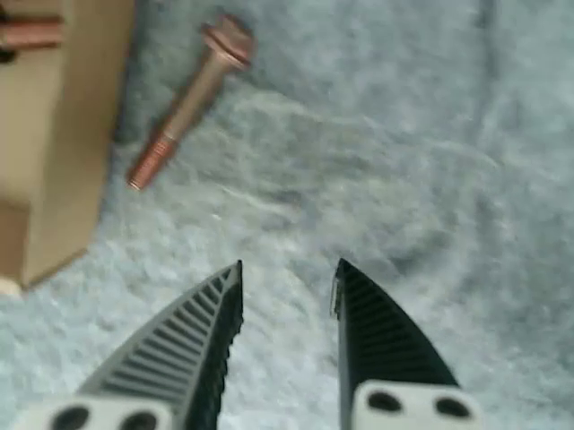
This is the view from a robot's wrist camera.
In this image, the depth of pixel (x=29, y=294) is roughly 19.0 cm.
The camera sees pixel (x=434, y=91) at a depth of 14.0 cm.
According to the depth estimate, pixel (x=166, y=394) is 7.9 cm from the camera.
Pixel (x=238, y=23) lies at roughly 14.1 cm from the camera.
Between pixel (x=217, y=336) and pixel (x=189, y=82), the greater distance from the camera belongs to pixel (x=189, y=82).
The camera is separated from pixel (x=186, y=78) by 15.2 cm.
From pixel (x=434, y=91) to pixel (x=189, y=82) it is 8.8 cm.
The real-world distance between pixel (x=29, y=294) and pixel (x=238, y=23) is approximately 15.4 cm.
